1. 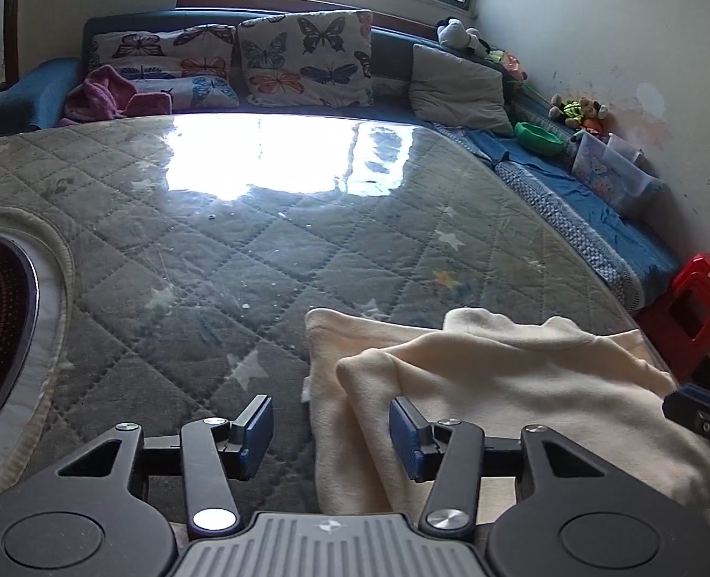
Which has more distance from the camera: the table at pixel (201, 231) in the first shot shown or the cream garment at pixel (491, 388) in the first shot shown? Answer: the table
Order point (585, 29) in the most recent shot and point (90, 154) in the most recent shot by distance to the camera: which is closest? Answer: point (90, 154) in the most recent shot
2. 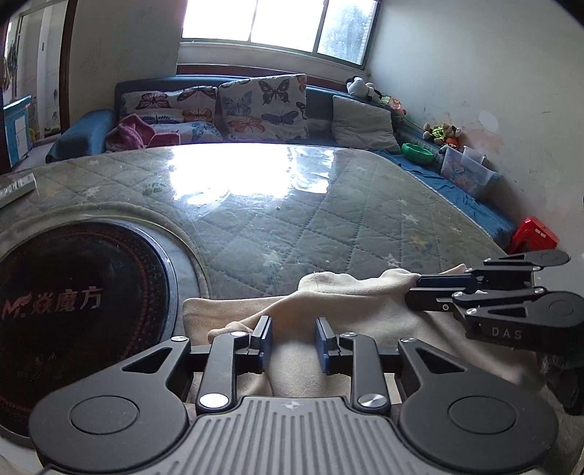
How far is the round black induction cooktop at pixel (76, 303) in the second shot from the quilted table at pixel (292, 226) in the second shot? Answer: 0.229 meters
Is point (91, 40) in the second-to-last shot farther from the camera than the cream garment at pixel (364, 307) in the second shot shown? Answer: yes
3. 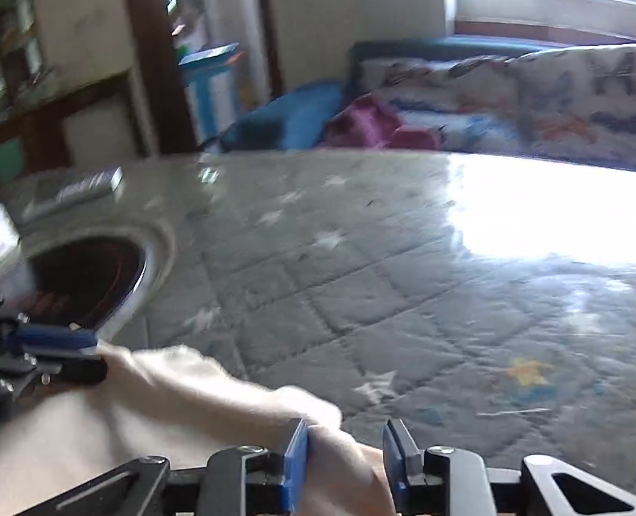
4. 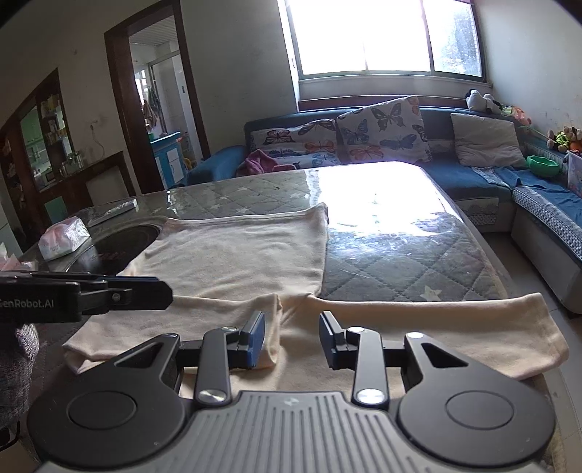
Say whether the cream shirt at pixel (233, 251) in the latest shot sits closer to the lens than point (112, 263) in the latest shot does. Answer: yes
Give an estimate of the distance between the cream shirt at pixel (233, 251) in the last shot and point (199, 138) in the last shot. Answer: 2.132 meters
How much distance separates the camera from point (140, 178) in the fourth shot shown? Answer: 2.396 meters
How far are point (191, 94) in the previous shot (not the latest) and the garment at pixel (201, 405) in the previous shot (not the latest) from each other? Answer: 3.214 meters
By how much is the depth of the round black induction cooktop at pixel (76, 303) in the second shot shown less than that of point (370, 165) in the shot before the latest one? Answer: 0.333 meters
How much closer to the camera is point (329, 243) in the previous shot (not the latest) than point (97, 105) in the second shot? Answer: 0.890 meters
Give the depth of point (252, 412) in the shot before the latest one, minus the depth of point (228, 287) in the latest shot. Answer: -0.118 meters
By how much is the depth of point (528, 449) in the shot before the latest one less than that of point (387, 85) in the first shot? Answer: 1.687 meters
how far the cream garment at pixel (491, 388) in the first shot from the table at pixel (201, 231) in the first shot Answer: 0.221 meters
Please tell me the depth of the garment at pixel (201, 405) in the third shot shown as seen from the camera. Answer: 0.182 meters
